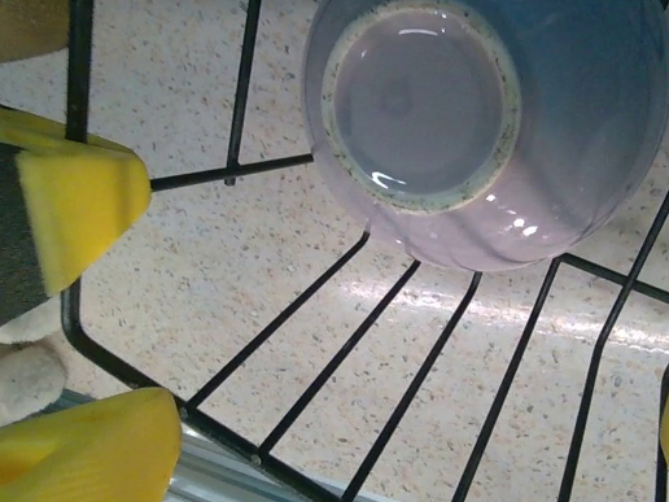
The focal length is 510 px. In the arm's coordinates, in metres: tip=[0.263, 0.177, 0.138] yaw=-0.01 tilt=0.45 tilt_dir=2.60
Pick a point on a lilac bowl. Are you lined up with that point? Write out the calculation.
Lilac bowl: pixel (488, 91)
Spot straight below the gripper: (537, 240)
Offset right in the picture ≈ 0.003 m
Offset up in the picture ≈ 0.057 m
Picture right, in the arm's axes = (cos(yaw), sin(yaw)) = (cos(-0.01), sin(-0.01)) = (1.000, -0.010)
Picture up, in the arm's axes = (-sin(yaw), cos(yaw)) = (0.010, 1.000)
Move = offset right × picture right + offset up × picture up = 0.003 × (1.000, -0.010) + 0.057 × (0.010, 1.000) = (0.004, 0.057) m
Target = tip + move = (0.263, 0.177) + (0.004, 0.057) = (0.267, 0.234) m
Distance to move = √(0.004² + 0.057²) = 0.057 m
Lined up (within 0.02 m)? 0.057 ≥ 0.02, so no
